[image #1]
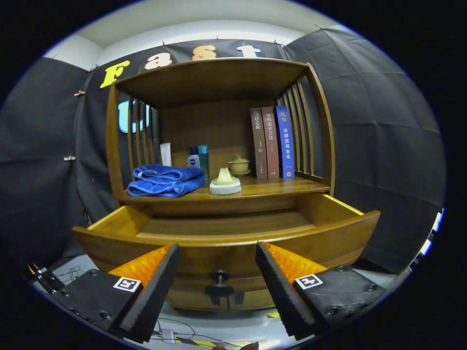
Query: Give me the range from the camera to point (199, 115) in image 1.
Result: 24.8 inches.
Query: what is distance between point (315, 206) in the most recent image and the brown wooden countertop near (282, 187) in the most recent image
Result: 4.2 inches.
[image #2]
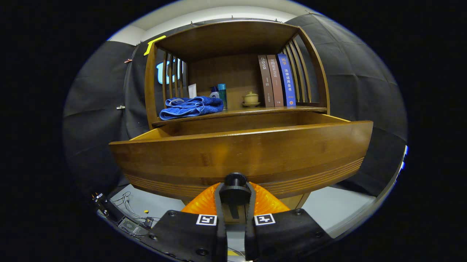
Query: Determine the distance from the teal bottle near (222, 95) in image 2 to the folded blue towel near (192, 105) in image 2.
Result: 9.3 inches.
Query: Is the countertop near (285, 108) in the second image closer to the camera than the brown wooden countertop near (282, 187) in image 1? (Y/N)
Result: Y.
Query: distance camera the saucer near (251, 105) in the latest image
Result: 20.3 inches.
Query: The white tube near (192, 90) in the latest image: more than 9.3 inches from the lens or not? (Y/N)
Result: Y.
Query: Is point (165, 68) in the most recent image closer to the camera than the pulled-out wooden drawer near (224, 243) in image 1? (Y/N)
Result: N.
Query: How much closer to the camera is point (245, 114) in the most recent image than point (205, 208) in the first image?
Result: 6.6 inches.
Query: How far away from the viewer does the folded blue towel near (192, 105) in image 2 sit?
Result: 13.0 inches.
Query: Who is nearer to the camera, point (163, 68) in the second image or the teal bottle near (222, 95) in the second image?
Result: Point (163, 68) in the second image.
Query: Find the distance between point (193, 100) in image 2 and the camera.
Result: 13.7 inches.
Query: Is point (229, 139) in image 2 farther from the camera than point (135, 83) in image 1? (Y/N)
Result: N.
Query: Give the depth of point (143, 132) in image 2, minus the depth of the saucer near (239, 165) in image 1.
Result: 16.7 inches.
